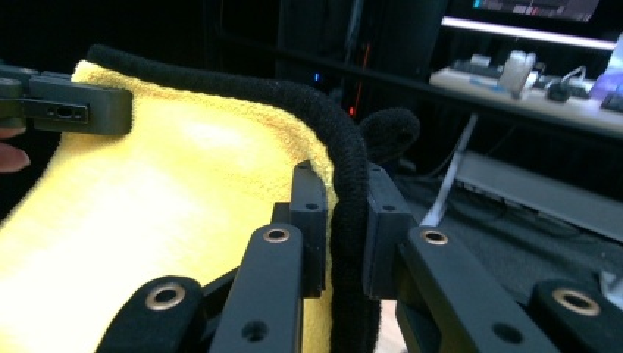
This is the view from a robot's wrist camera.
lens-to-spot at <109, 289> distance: 14.4 centimeters
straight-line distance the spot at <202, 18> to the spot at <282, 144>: 130.9 centimeters
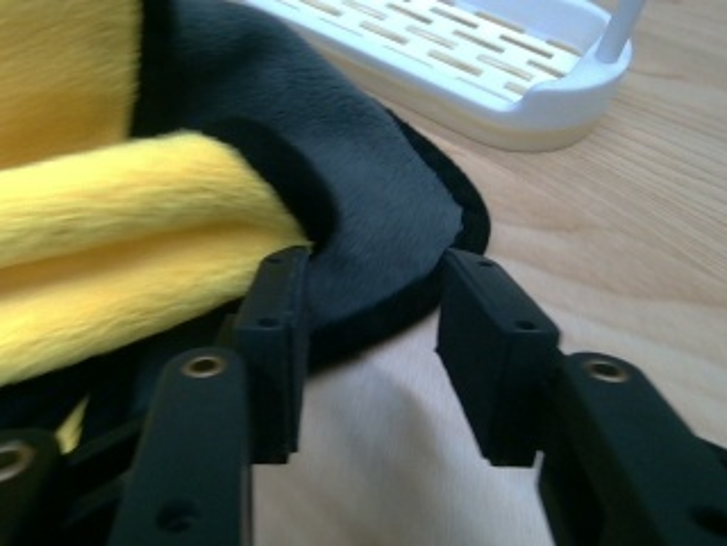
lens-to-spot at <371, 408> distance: 12.1 centimeters
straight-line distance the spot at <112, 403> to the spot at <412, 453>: 6.6 centimeters
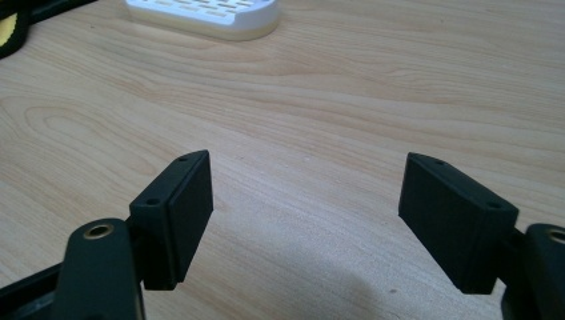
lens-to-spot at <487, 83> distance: 20.5 centimeters
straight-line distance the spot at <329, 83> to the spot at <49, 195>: 18.7 centimeters
